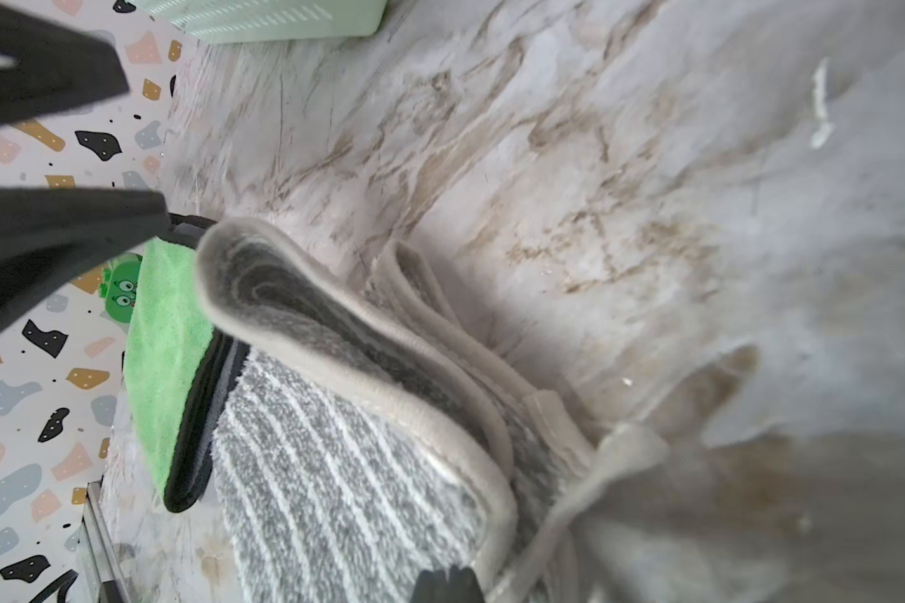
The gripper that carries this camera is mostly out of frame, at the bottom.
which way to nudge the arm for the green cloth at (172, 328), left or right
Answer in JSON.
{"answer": "left"}
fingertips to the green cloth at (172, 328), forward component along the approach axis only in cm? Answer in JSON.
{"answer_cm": 21.5}
